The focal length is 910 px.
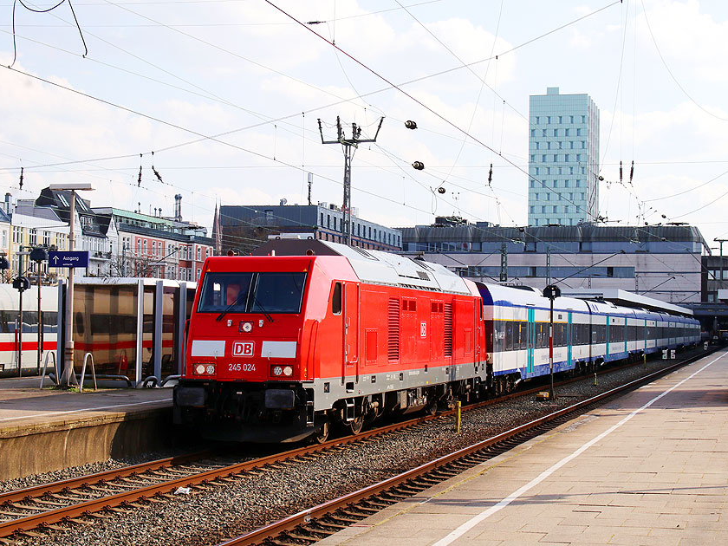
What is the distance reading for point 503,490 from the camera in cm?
1181

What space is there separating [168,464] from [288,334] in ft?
9.12

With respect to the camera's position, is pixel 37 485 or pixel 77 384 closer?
pixel 37 485

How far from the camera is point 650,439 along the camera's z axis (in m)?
17.1

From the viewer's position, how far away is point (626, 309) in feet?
172

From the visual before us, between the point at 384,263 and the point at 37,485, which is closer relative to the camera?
the point at 37,485

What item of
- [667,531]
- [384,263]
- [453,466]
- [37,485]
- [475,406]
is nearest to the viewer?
[667,531]

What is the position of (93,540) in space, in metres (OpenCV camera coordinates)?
(-2.88, 2.85, 9.72)

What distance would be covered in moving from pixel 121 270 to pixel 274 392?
191 ft

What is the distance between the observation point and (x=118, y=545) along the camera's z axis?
961cm

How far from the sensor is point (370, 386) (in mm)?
17312

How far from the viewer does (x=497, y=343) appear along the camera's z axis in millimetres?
27764

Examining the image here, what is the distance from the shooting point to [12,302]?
30943 millimetres

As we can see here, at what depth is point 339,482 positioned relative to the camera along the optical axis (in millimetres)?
13508

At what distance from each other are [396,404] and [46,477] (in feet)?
26.2

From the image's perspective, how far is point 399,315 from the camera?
742 inches

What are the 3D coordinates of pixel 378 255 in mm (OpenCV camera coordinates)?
(308, -382, 19625)

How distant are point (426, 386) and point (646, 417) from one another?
209 inches

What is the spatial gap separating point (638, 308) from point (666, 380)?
32341 millimetres

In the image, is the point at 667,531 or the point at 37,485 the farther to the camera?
the point at 37,485

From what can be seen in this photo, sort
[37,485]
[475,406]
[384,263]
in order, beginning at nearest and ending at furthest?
[37,485], [384,263], [475,406]

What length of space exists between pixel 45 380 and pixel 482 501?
52.8 feet

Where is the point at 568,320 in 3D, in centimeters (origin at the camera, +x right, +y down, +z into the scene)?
(824, 190, 3671)
